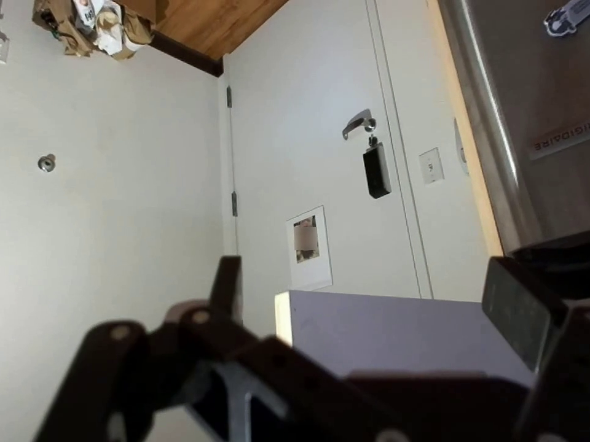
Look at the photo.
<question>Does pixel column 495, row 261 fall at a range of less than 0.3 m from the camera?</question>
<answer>yes</answer>
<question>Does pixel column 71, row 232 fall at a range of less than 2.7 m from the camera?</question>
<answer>yes</answer>
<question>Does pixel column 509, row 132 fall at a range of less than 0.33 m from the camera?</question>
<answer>no</answer>
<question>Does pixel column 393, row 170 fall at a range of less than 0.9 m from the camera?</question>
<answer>no</answer>
